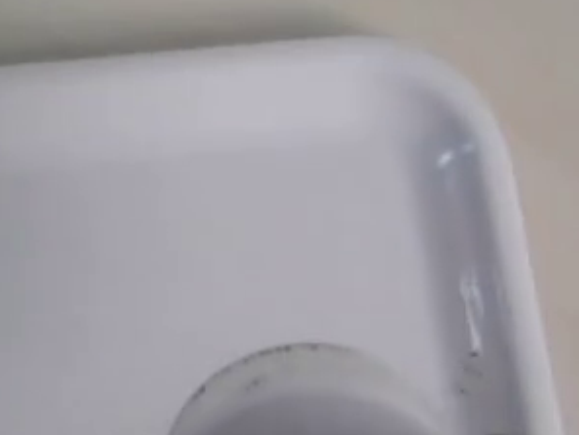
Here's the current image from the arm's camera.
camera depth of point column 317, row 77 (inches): 8.4
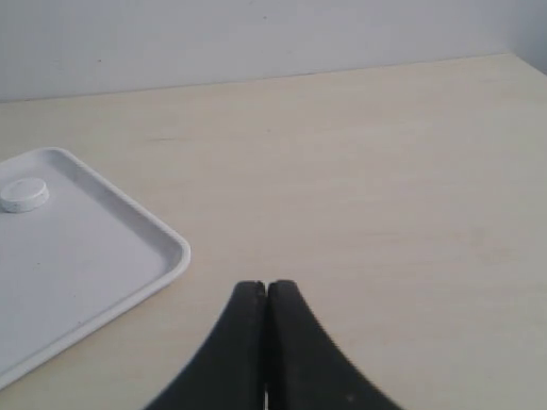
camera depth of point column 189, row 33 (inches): 25.4
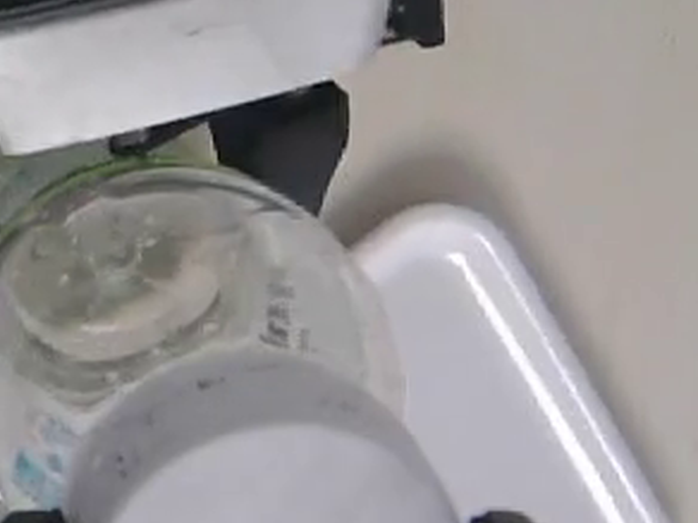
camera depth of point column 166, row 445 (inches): 4.2
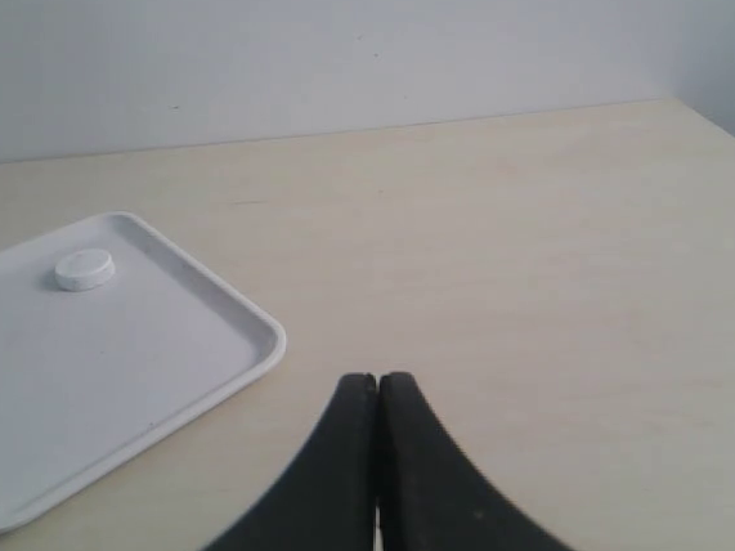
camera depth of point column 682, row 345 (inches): 15.7
